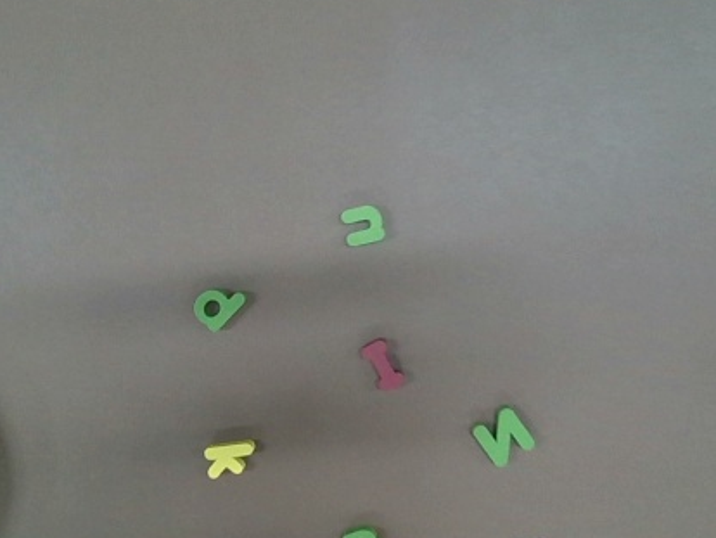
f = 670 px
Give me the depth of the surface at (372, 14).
The camera is 41.3 cm from the surface at (372, 14).

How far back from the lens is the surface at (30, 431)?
It's roughly 46.5 cm from the lens.

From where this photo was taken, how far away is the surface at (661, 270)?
40.9 cm from the camera.

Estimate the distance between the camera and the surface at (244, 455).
Approximately 45.0 cm.

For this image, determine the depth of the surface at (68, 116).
The depth is 44.0 cm.

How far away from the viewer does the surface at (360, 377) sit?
43.6 cm.

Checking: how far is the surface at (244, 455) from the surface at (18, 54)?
Looks like 30.2 cm.

